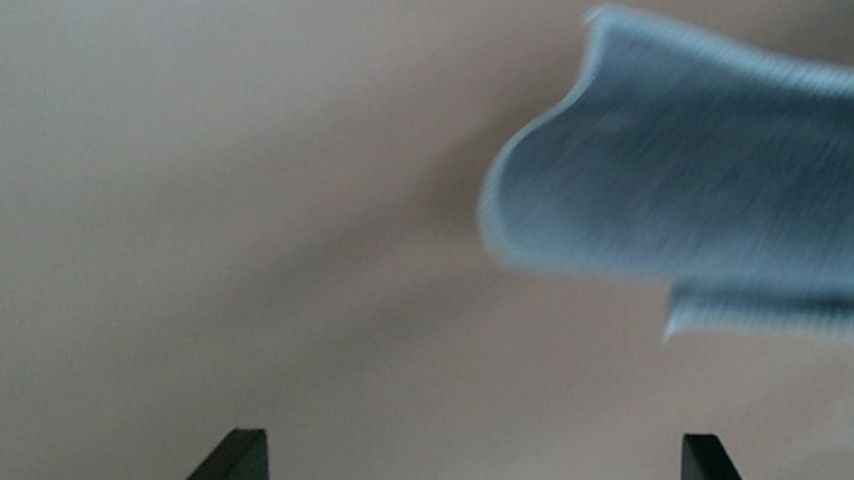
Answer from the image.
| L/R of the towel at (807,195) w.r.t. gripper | right |
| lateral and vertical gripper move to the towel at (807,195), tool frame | right by 13.5 centimeters / up by 4.4 centimeters |
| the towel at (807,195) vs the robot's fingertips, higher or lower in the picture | higher |
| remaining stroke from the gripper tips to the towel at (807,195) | 14.5 centimeters |
